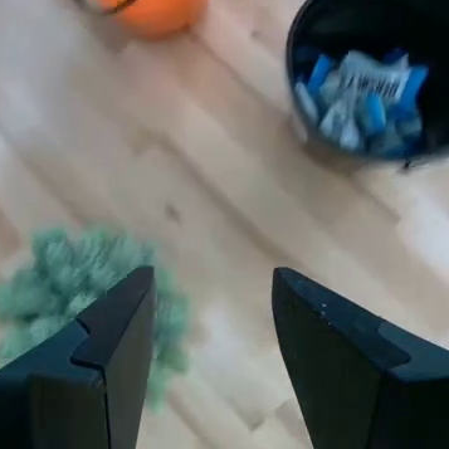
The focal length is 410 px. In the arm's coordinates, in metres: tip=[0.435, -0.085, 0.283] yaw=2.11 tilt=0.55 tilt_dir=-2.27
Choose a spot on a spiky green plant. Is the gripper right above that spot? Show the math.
Spiky green plant: pixel (79, 266)
Where the gripper would land: (255, 286)
Gap right in the image ~ -0.119 m
Gap up in the image ~ 0.015 m
Image right, in the arm's axes = (cos(yaw), sin(yaw)) = (cos(2.11), sin(2.11)) = (-0.513, 0.858)
Image up, in the arm's axes = (-sin(yaw), cos(yaw)) = (-0.858, -0.513)
Move = gap right * image right + gap up * image up = -0.119 * (-0.513, 0.858) + 0.015 * (-0.858, -0.513) = (0.048, -0.110) m
Goal = tip + move = (0.435, -0.085) + (0.048, -0.110) = (0.483, -0.195) m
Length of the move = sqrt(0.048**2 + (-0.110)**2) = 0.120 m
Lined up (within 0.02 m)? 0.120 >= 0.02, so no
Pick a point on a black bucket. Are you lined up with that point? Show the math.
Black bucket: pixel (445, 28)
Where the gripper would land: (255, 286)
Gap right in the image ~ 0.147 m
Gap up in the image ~ 0.191 m
Image right, in the arm's axes = (cos(yaw), sin(yaw)) = (cos(2.11), sin(2.11)) = (-0.513, 0.858)
Image up, in the arm's axes = (-sin(yaw), cos(yaw)) = (-0.858, -0.513)
Move = gap right * image right + gap up * image up = 0.147 * (-0.513, 0.858) + 0.191 * (-0.858, -0.513) = (-0.239, 0.028) m
Goal = tip + move = (0.435, -0.085) + (-0.239, 0.028) = (0.196, -0.057) m
Length of the move = sqrt((-0.239)**2 + 0.028**2) = 0.241 m
Lined up (within 0.02 m)? 0.241 >= 0.02, so no
